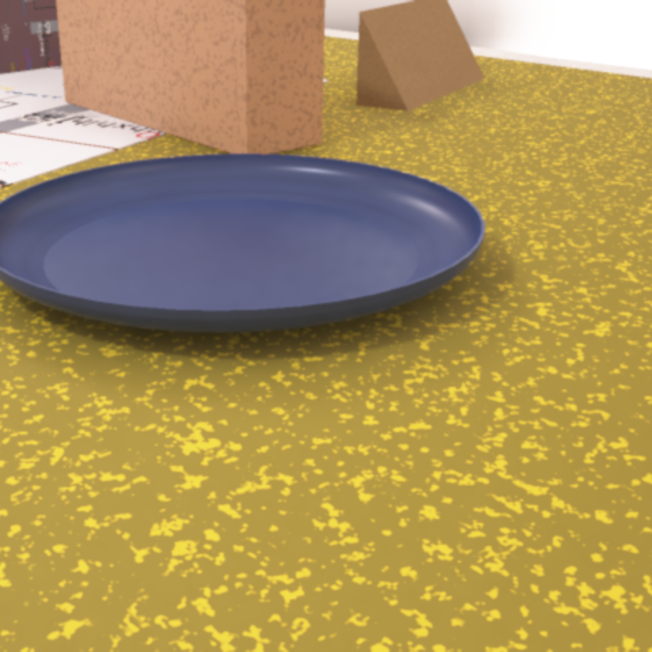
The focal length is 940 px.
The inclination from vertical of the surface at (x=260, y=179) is 63°.
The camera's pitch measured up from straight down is 66°.
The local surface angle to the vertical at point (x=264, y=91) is 0°.
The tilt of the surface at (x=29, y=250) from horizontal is 17°.
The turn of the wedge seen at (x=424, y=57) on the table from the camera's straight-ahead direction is 28°.
